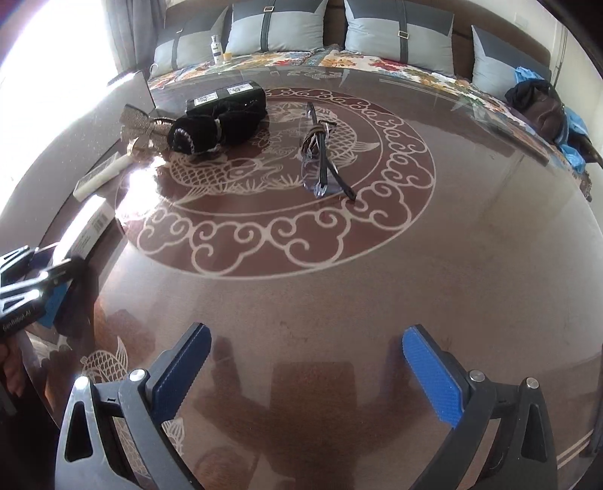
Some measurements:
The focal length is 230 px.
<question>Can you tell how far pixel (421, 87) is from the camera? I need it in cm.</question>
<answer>Roughly 34.0 centimetres.</answer>
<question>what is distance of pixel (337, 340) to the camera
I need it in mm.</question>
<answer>Looks like 119 millimetres.</answer>
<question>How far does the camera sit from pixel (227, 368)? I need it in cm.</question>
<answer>The camera is 11.2 centimetres from pixel (227, 368).</answer>
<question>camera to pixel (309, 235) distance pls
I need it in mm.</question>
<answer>Its depth is about 153 millimetres.</answer>
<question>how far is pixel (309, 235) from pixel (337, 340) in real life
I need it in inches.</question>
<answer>It's about 2.8 inches.</answer>
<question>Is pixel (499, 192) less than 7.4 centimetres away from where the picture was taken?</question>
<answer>no</answer>
